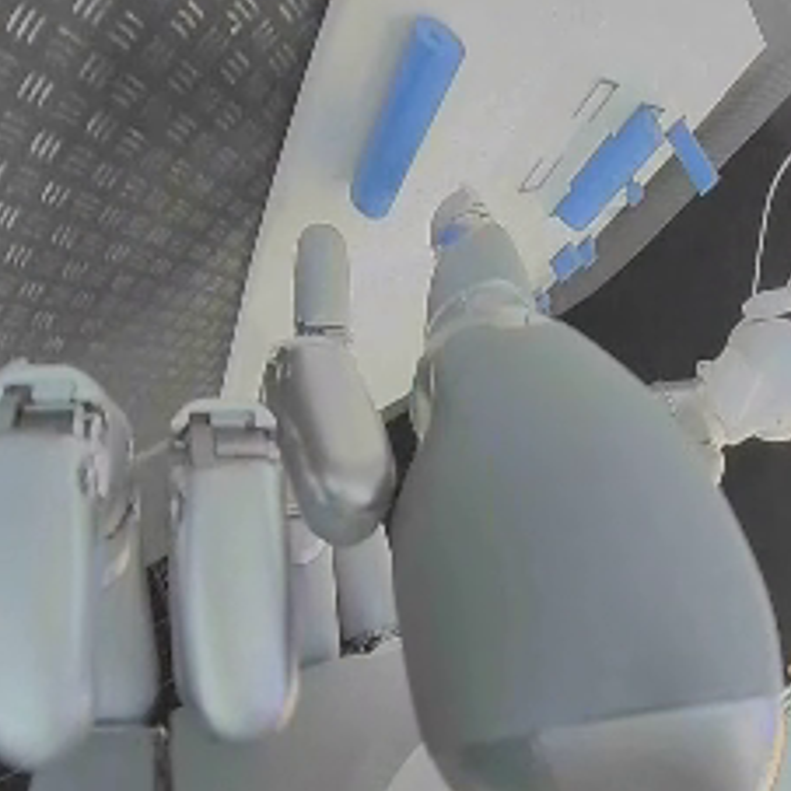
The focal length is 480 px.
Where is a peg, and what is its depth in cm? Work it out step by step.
Pixel: (404, 113)
Endpoints: (369, 216), (442, 23)
Size in pixels = √((442 - 369)² + (216 - 23)²) = 206 px
True size ≈ 5.0 cm
Depth = focal length · true size / size in pixels = 480 · 5.0 / 206 = 11.7 cm
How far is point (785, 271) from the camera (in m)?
0.69
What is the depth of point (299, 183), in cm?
13.4
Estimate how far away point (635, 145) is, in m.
0.20
